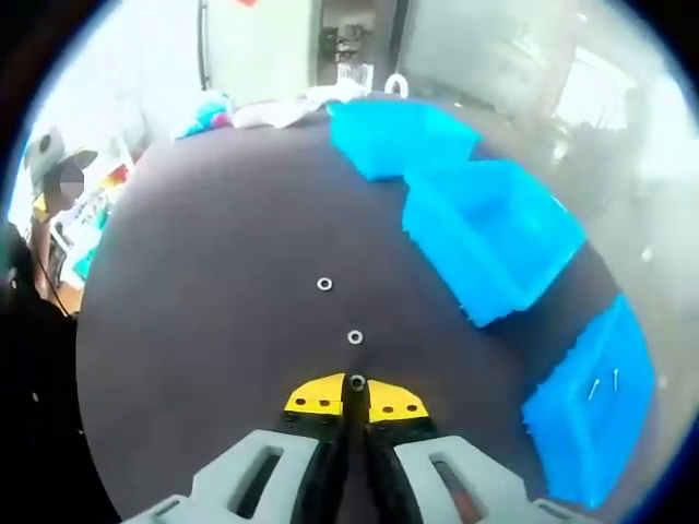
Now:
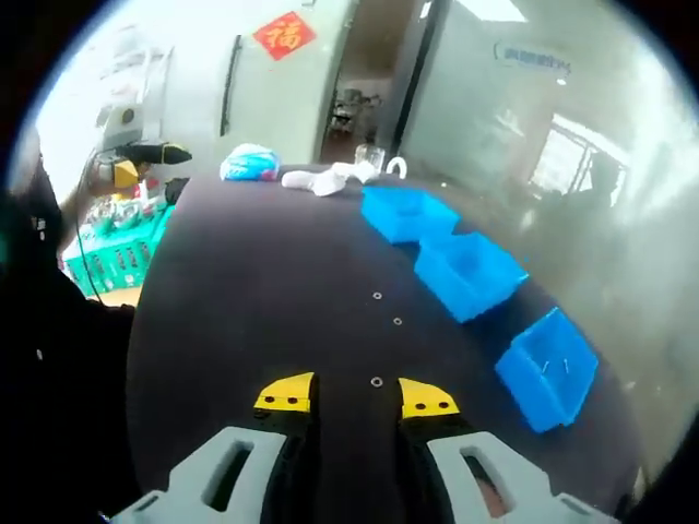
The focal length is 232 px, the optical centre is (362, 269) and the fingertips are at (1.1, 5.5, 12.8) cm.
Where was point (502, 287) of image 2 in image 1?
[552, 264]
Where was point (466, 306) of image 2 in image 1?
[492, 298]
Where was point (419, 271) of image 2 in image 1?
[410, 227]
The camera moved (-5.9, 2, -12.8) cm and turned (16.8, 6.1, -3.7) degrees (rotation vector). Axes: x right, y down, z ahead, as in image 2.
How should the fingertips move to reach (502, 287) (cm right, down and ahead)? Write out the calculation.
Match in image 1: (552, 264)
Lens distortion: noticeable, but triangulation still works here
Corrected for the turn = (552, 264) rotated by (-16.8, -6.1, 3.7) degrees = (519, 343)
Shift in y = 343 - 287 = 56 px
Pixels from centre = 343 - 269 = 74 px
Depth = (focal length * move down - pixels from centre * move ahead) / shift = (232 * 2 - 74 * (-12.8)) / 56 = (464 - (-947.2)) / 56 = 1411.2 / 56 = 25.2 cm
Right of the camera ≈ 17.6 cm
Down from the camera ≈ 2.3 cm
From the fingertips = (right, down, depth) - fingertips = (17.6, 2.3, 25.2) - (1.1, 5.5, 12.8) = (16.5, -3.2, 12.4) cm
Would the fingertips close on that exact spot? no
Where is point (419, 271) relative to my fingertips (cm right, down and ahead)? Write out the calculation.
Match in image 1: (410, 227)
Lens distortion: small
Corrected for the turn = (410, 227) rotated by (-16.8, -6.1, 3.7) degrees = (385, 298)
Shift in x = 385 - 419 = -34 px
Pixels from centre = 385 - 362 = 23 px
Depth = (focal length * move right - pixels from centre * move ahead) / shift = (232 * (-5.9) - 23 * (-12.8)) / (-34) = (-1368.8 - (-294.4)) / (-34) = -1074.4 / (-34) = 31.6 cm
Right of the camera ≈ 8.0 cm
Down from the camera ≈ 0.3 cm
From the fingertips = (right, down, depth) - fingertips = (8.0, 0.3, 31.6) - (1.1, 5.5, 12.8) = (6.9, -5.2, 18.8) cm
Would the fingertips close on that exact spot? no
